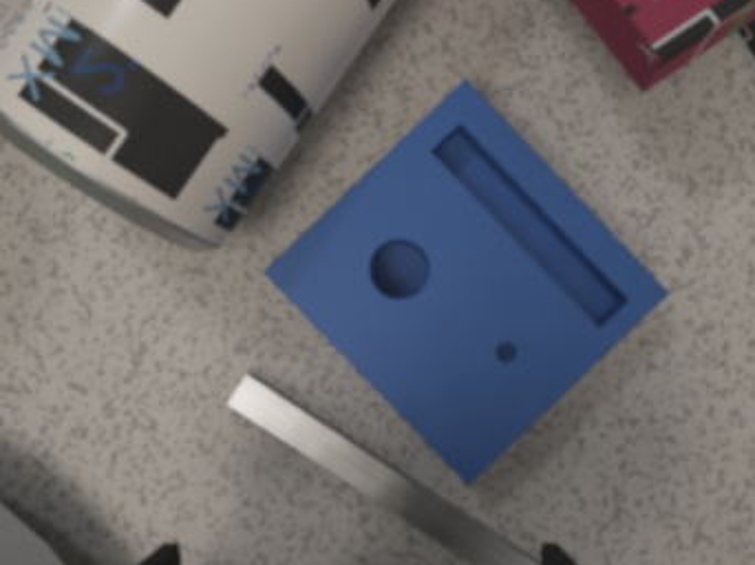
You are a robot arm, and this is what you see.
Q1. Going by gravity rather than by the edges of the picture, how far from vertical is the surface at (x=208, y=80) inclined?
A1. Approximately 55 degrees.

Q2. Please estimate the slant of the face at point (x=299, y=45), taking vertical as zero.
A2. Approximately 34 degrees.

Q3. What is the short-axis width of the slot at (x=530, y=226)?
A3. Approximately 1 cm.

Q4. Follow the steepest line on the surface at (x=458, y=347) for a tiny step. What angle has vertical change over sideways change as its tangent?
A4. Approximately 0 degrees.

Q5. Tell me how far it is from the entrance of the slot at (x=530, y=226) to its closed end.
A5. Approximately 1 cm.

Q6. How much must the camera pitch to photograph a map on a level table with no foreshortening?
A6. Approximately 2 degrees.

